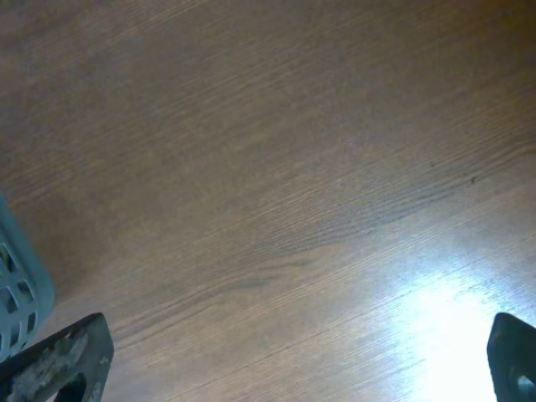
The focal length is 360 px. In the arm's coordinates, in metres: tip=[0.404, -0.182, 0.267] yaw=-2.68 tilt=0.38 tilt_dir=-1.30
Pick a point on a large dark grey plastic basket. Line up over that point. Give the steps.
Large dark grey plastic basket: pixel (6, 327)
Where the gripper would land: (285, 218)
Offset right in the image ≈ -0.214 m
Offset up in the image ≈ -0.075 m
Image right, in the arm's axes = (cos(yaw), sin(yaw)) = (cos(-2.68), sin(-2.68)) = (-0.895, -0.445)
Image up, in the arm's axes = (-sin(yaw), cos(yaw)) = (0.445, -0.895)
Move = offset right · image right + offset up · image up = -0.214 · (-0.895, -0.445) + (-0.075) · (0.445, -0.895) = (0.158, 0.162) m
Goal = tip + move = (0.404, -0.182) + (0.158, 0.162) = (0.562, -0.020) m
Distance to move = √(0.158² + 0.162²) = 0.226 m
Already lined up (within 0.02 m)? 0.226 ≥ 0.02, so no
